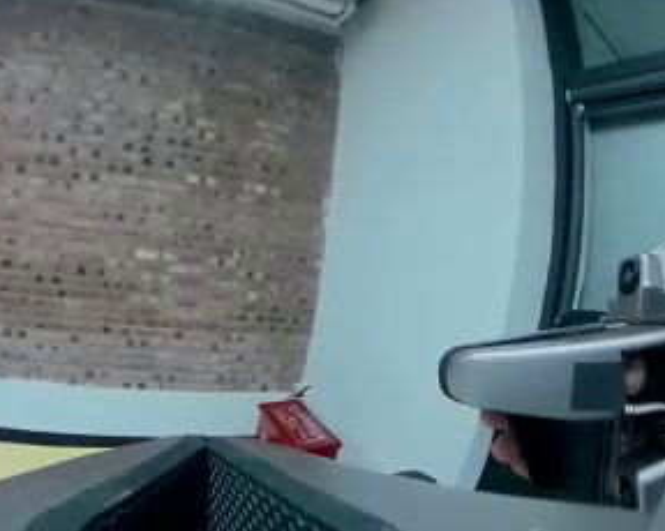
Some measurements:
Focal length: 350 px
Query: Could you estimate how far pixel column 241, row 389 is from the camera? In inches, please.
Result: 73.3in
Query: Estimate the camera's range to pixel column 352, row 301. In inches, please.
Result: 70.4in
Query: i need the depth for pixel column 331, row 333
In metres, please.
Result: 1.900m
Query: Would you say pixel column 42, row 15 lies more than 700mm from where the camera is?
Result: Yes
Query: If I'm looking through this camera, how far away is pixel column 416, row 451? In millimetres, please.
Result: 1324mm
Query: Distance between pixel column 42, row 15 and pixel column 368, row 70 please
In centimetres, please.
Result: 169.6cm
